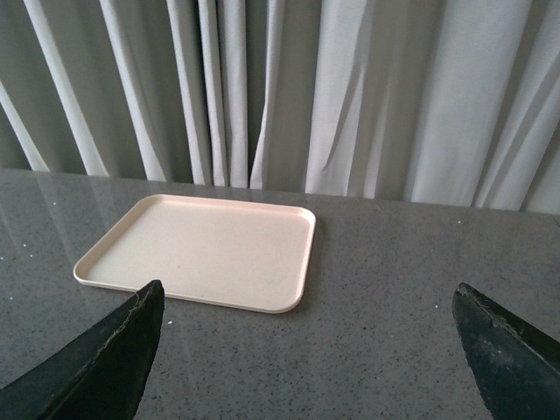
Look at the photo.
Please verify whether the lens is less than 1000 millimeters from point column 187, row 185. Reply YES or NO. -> YES
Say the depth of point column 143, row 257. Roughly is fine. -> 484 millimeters
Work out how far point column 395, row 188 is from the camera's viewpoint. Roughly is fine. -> 626 millimeters
